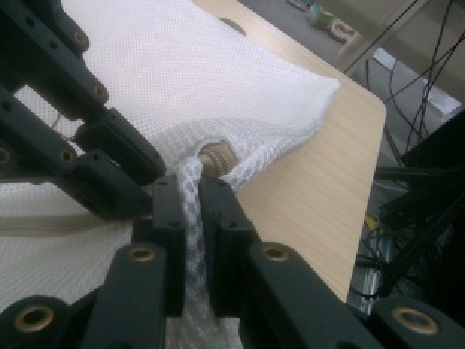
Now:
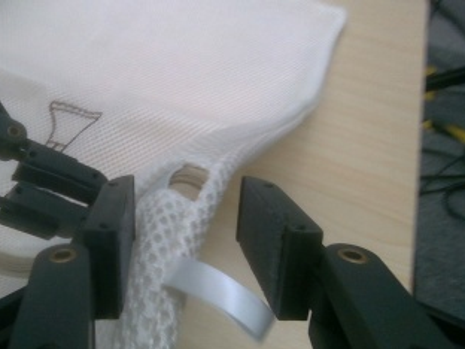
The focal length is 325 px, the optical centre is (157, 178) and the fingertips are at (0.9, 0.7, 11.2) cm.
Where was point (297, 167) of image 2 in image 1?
[273, 201]
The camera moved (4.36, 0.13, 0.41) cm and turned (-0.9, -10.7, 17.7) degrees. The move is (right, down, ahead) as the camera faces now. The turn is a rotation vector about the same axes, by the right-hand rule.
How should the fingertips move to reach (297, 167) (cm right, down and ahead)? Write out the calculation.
In image 1: (273, 201)
Lens distortion: small
With the camera's turn undone = (273, 201) rotated by (0.9, 10.7, -17.7) degrees = (347, 148)
Parallax in x = 347 - 297 = 50 px
Pixels from centre = 347 - 157 = 190 px
Depth = (focal length * move right - pixels from centre * move ahead) / parallax = (325 * 4.36 - 190 * 0.41) / 50 = (1417 - 77.9) / 50 = 1339.1 / 50 = 26.8 cm
Right of the camera = (x - centre x) * depth / focal length = (297 - 157) * 26.8 / 325 = 11.5 cm
Down from the camera = (y - centre y) * depth / focal length = (167 - 178) * 26.8 / 325 = -0.9 cm
Offset = (right, down, depth) - fingertips = (11.5, -0.9, 26.8) - (0.9, 0.7, 11.2) = (10.6, -1.6, 15.6) cm
Would closing now pinch that exact spot? no
